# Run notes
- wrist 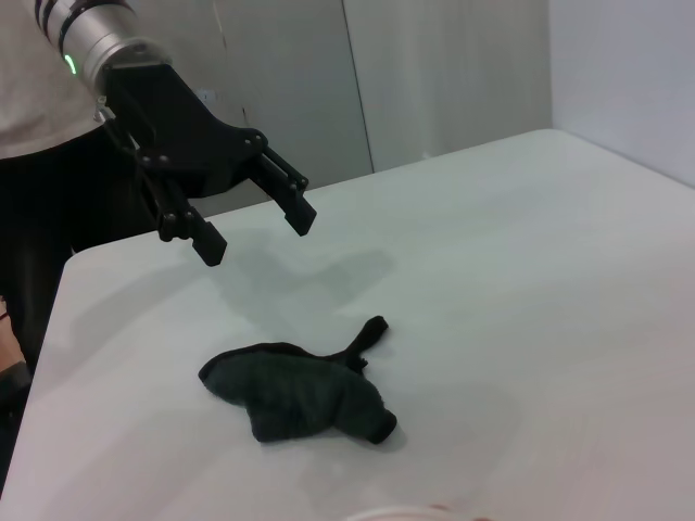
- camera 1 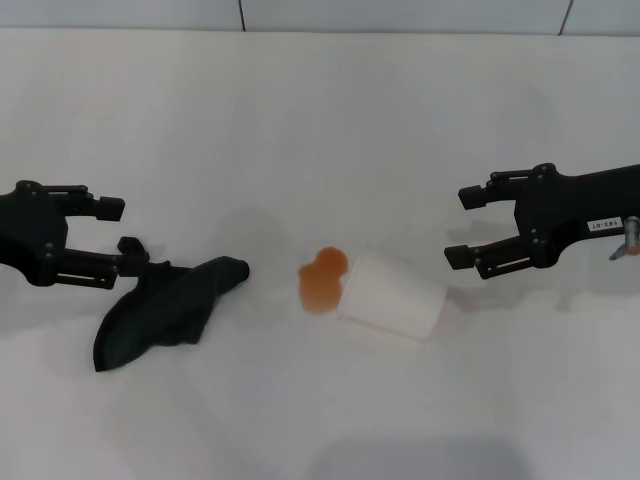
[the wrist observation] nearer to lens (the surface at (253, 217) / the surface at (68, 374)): surface at (68, 374)
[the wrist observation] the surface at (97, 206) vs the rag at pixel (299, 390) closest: rag at pixel (299, 390)
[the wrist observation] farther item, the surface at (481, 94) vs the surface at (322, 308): surface at (481, 94)
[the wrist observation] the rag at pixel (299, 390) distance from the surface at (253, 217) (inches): 13.7
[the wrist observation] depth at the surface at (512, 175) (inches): 26.7
